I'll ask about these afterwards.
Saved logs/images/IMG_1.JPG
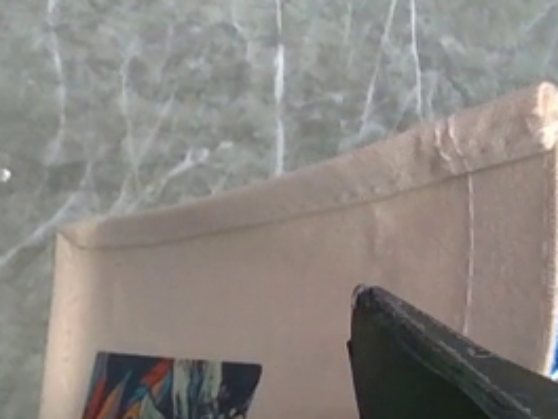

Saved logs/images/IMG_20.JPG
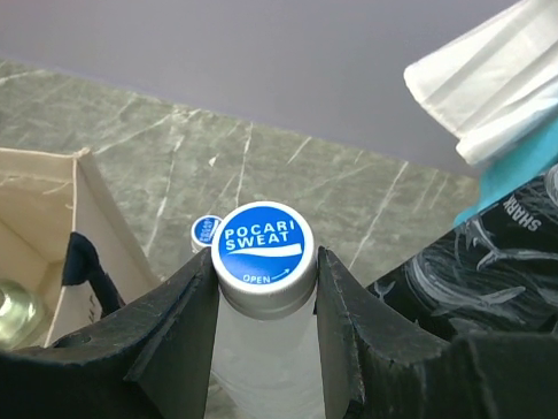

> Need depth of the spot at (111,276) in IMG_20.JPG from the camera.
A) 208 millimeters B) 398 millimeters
B
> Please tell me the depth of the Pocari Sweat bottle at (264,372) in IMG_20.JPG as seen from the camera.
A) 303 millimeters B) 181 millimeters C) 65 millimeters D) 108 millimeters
B
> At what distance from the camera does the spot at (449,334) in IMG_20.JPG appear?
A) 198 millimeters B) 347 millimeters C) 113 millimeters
B
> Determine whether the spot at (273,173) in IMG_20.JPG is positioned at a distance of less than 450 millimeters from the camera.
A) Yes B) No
B
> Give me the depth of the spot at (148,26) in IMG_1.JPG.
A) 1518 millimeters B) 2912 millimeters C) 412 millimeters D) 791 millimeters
C
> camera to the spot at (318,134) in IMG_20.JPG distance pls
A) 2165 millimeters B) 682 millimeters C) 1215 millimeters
B
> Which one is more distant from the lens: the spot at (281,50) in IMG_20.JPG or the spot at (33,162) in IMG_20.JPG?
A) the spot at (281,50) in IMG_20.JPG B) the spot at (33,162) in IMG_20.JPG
A
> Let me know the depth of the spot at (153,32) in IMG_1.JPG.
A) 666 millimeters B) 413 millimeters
B
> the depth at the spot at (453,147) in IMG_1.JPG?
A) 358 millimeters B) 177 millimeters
B
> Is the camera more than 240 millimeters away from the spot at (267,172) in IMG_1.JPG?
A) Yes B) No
A
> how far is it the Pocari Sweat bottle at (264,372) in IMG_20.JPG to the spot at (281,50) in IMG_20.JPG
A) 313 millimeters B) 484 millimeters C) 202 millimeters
B
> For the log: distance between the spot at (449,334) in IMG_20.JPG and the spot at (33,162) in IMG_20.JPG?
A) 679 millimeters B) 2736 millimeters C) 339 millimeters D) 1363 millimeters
C
